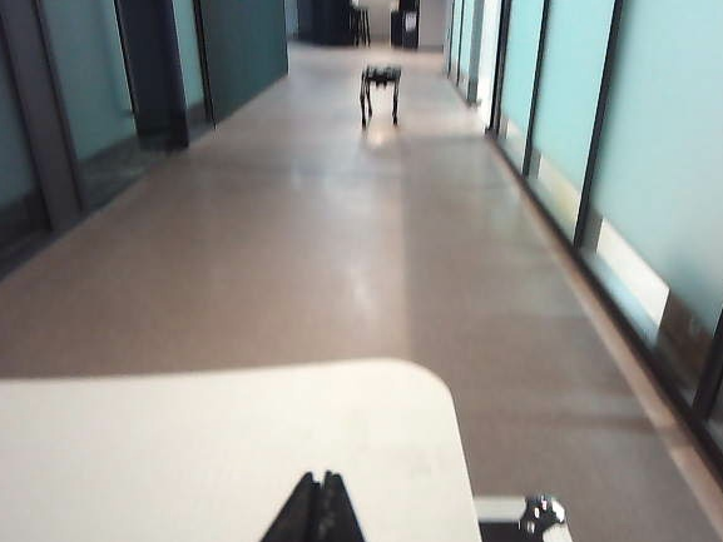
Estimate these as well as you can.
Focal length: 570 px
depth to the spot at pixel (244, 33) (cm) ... 577.4
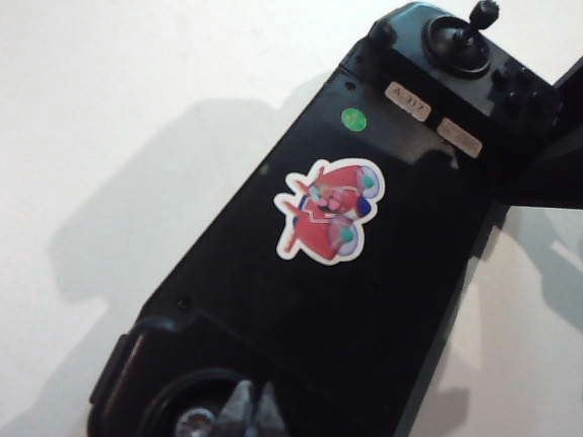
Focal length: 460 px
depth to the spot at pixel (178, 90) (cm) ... 18.5
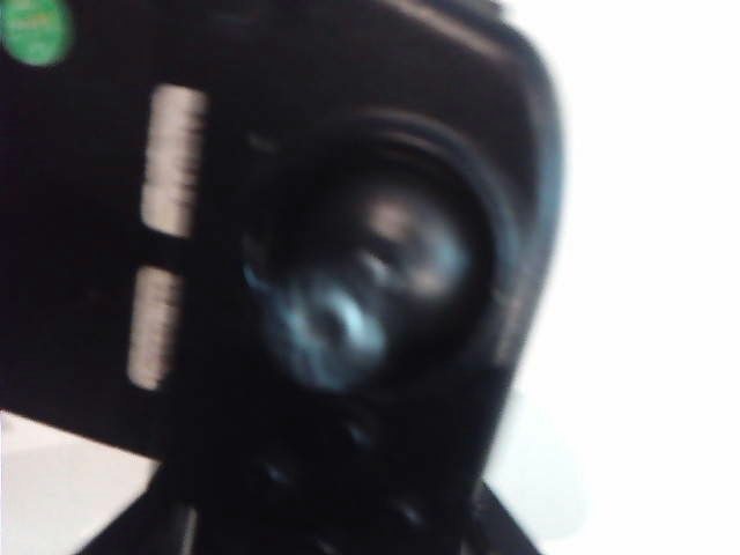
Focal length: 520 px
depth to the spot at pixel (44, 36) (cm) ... 7.5
